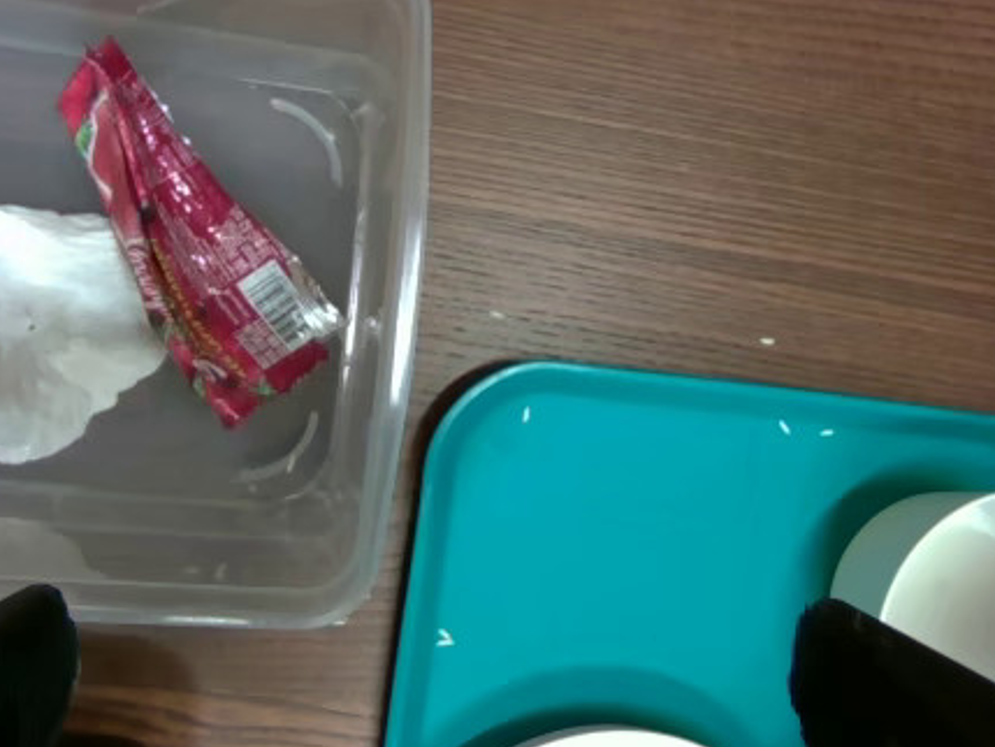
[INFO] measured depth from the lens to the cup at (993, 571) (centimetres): 28
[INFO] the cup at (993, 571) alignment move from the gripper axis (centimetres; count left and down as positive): [-21, 12]
